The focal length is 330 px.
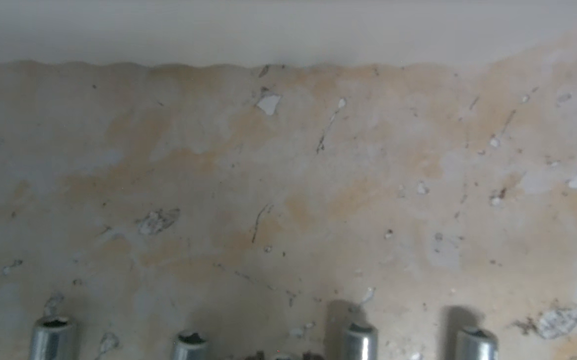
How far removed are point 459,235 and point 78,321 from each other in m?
0.133

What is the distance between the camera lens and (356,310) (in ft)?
0.369

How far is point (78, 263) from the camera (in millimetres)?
113

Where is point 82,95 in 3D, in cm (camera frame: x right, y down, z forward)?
(-7.0, -2.7, 11.4)

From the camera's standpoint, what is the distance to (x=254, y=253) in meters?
0.113

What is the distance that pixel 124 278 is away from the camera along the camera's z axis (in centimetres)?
11.3

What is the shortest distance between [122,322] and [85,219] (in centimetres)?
3.5

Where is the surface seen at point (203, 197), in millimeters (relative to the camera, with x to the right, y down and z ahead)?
(-29, 6, 114)

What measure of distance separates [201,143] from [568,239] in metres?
0.130

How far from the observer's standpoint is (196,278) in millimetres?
113

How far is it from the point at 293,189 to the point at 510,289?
8.2 centimetres

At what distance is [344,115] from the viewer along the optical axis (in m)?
0.114

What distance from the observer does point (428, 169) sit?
113 mm

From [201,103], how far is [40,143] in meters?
0.056

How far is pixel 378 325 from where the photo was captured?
0.112 meters

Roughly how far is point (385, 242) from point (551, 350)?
0.067 metres

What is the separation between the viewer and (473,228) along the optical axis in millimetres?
113

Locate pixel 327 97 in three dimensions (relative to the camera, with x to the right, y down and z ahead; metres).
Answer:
(0.013, -0.027, 0.114)
